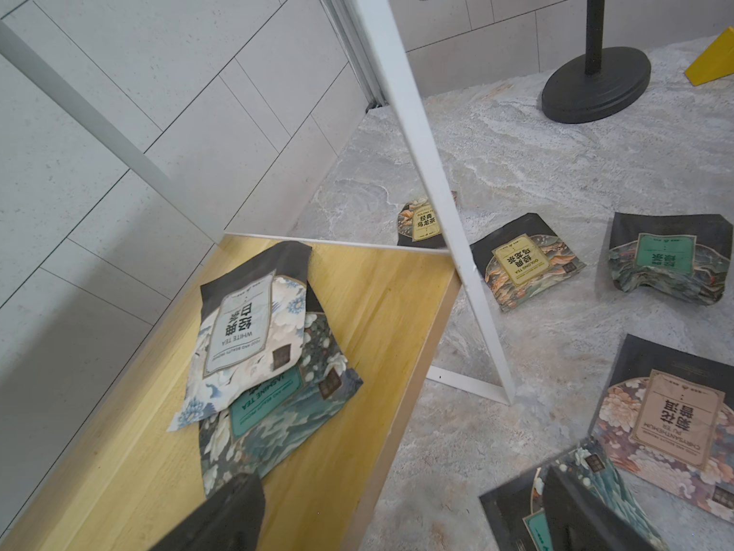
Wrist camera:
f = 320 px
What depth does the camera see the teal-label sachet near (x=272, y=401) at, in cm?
13 cm
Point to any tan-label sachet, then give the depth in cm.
(x=679, y=424), 20 cm
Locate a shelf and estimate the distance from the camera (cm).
(x=390, y=309), 13 cm
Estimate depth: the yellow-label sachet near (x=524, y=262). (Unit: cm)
30 cm
